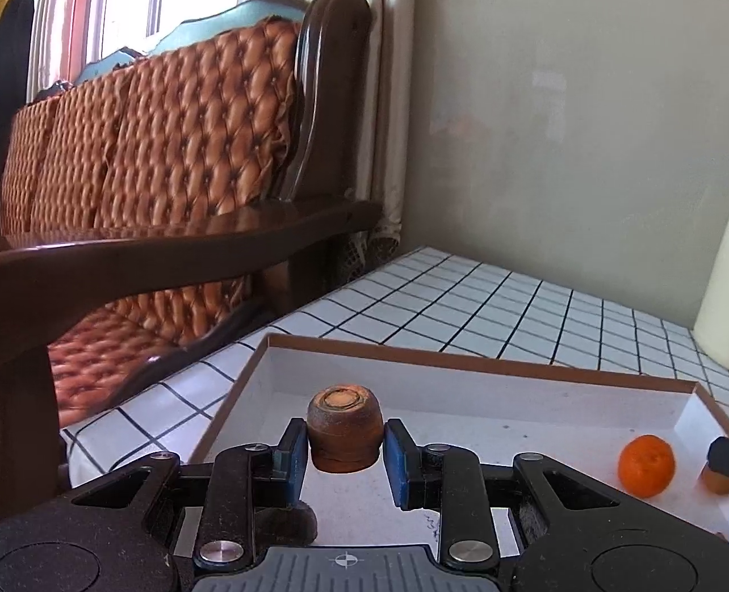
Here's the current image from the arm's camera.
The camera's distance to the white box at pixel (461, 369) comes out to 26.2 cm.
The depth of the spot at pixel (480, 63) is 56.1 cm.
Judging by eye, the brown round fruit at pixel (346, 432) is 12.8 cm from the camera.
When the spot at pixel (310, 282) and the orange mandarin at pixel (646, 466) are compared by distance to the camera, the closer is the orange mandarin at pixel (646, 466).
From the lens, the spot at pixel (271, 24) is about 54.0 cm away.
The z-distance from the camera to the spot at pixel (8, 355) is 21.1 cm.
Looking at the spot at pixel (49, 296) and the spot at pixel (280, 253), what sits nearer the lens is the spot at pixel (49, 296).
